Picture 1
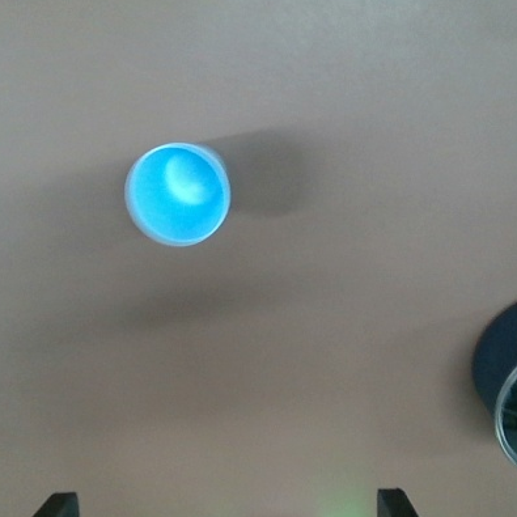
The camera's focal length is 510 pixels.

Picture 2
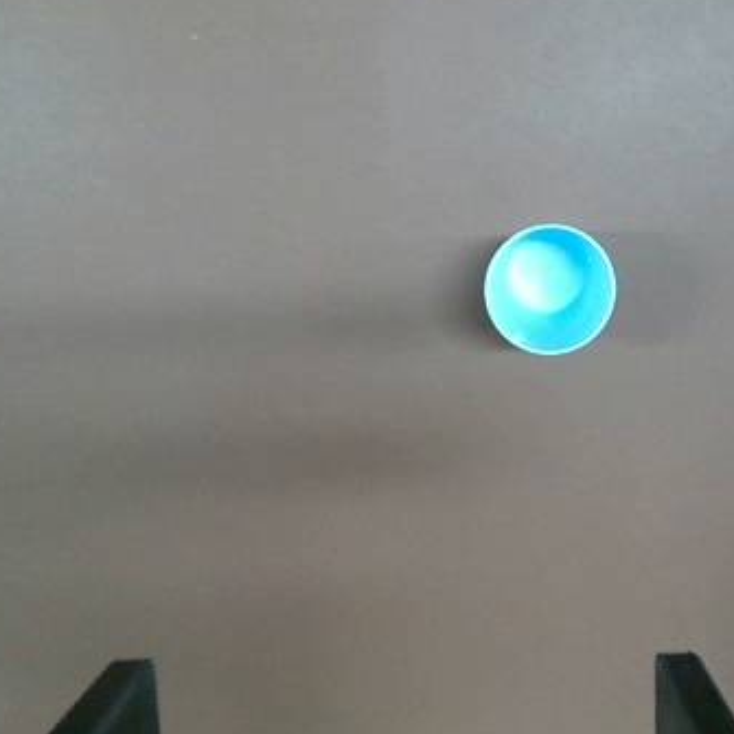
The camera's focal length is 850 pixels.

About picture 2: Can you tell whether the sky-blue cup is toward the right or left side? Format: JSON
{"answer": "right"}
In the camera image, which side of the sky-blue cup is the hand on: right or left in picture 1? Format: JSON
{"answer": "right"}
